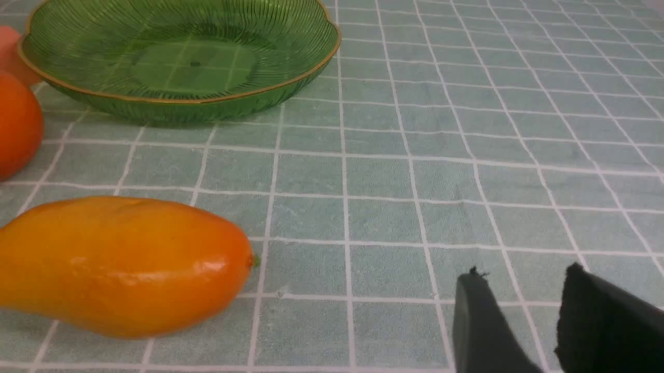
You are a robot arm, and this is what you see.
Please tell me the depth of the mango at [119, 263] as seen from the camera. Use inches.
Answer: 7.5 inches or so.
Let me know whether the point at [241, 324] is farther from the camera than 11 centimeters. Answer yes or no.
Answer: yes
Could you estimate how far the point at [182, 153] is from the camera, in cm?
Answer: It's about 32.5 centimeters away.
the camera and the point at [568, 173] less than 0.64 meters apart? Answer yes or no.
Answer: yes
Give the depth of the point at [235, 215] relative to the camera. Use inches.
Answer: Roughly 11.3 inches from the viewpoint.
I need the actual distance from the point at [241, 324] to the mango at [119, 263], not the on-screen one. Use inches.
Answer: It comes to 2.7 inches.
